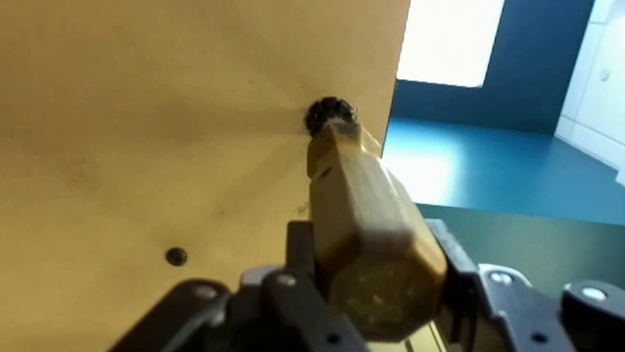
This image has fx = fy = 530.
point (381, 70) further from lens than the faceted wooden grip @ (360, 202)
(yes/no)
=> Yes
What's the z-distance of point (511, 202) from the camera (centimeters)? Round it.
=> 212 centimeters
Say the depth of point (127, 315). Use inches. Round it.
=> 14 inches
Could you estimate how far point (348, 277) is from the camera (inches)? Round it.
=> 5 inches
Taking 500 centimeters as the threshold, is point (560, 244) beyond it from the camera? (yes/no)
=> No
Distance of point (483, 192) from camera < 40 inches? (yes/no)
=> No
